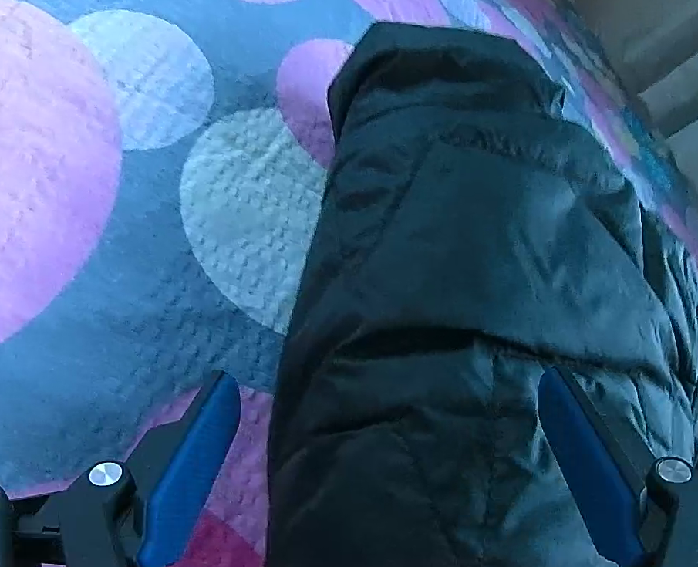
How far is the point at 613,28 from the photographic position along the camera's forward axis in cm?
103.3

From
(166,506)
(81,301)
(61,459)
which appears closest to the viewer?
(166,506)

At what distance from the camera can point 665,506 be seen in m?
0.06

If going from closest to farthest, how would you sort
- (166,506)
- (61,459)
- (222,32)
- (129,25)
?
(166,506) < (61,459) < (129,25) < (222,32)

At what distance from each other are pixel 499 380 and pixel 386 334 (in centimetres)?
3.1

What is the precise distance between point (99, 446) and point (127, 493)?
71 millimetres

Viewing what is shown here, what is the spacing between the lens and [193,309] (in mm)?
166

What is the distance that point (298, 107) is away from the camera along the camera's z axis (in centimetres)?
24.2

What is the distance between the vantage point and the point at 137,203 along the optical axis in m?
0.17

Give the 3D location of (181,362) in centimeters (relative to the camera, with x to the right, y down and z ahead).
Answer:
(-5.8, 2.8, 15.5)

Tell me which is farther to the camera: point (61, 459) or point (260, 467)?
point (260, 467)

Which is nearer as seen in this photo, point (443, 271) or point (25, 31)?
point (443, 271)

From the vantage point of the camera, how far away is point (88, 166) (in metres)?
0.16

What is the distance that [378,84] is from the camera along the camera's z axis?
0.19 m

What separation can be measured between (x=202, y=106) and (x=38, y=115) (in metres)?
0.08

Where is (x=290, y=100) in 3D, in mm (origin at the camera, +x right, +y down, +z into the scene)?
(-33, -97, 240)

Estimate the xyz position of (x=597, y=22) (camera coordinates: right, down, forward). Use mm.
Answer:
(726, -771, 1111)

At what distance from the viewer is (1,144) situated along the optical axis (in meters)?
0.14

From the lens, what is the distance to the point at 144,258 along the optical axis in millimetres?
161

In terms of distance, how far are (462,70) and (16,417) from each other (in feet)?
0.67

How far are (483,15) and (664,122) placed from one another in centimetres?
48.7

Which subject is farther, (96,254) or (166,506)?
(96,254)

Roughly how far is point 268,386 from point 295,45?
203 mm
